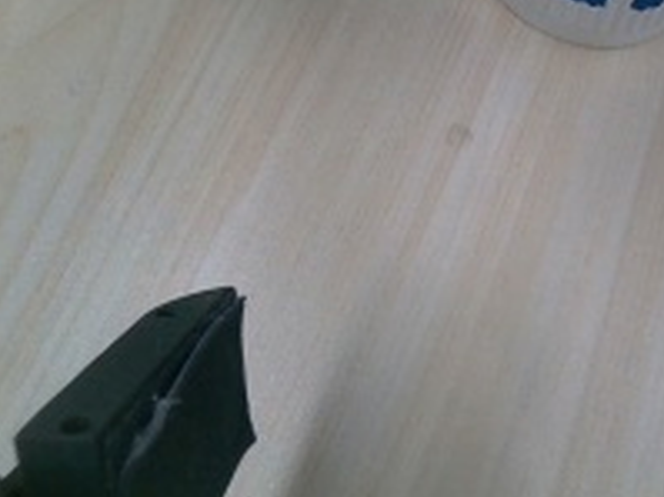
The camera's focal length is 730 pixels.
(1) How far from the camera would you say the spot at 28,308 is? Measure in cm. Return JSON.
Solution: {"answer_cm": 15.1}
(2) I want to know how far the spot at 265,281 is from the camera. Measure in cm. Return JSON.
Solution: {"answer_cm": 15.2}
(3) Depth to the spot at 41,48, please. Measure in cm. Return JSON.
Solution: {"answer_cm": 17.4}
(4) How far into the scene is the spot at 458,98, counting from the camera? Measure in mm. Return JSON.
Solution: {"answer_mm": 168}
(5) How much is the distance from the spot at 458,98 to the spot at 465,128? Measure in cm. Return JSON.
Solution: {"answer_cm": 0.8}
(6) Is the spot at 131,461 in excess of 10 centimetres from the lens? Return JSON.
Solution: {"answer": false}
